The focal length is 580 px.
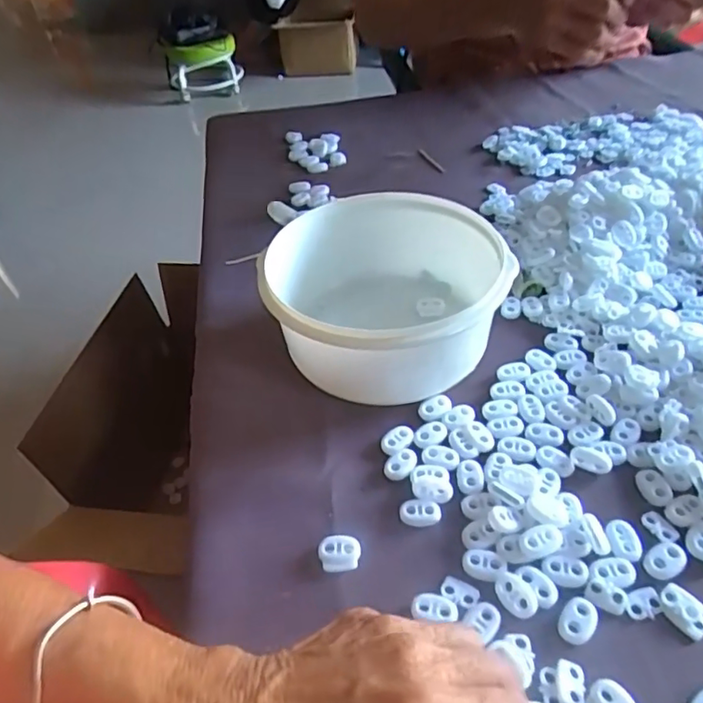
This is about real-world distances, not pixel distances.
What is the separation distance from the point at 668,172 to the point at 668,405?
0.233 meters

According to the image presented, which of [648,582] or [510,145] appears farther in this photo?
[510,145]

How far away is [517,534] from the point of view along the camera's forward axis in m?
0.306

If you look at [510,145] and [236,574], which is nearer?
[236,574]

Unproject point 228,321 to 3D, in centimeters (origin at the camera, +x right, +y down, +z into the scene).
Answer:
(-10.0, -2.5, 46.5)

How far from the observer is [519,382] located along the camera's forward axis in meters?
0.383

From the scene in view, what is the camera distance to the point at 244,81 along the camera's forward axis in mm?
2085

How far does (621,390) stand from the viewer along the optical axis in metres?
0.365

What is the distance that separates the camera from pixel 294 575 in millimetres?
309

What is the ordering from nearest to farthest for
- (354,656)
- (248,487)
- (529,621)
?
(354,656) → (529,621) → (248,487)

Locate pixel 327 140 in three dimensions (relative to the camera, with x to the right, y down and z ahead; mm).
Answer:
(-28, -242, 661)

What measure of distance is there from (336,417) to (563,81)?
1.796 feet

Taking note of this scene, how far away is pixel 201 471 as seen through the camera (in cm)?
36.8

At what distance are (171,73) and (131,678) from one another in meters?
2.393

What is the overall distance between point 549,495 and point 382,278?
8.62 inches

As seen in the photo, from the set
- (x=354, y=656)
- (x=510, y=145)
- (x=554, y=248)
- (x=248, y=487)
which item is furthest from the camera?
(x=510, y=145)

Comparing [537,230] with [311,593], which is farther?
[537,230]

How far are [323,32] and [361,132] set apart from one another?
138.2cm

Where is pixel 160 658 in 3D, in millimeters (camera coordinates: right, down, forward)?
(-74, 119, 223)

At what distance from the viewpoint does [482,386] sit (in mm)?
386

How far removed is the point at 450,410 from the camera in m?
0.371

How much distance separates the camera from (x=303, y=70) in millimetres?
2019

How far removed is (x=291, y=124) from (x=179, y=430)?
52.1cm
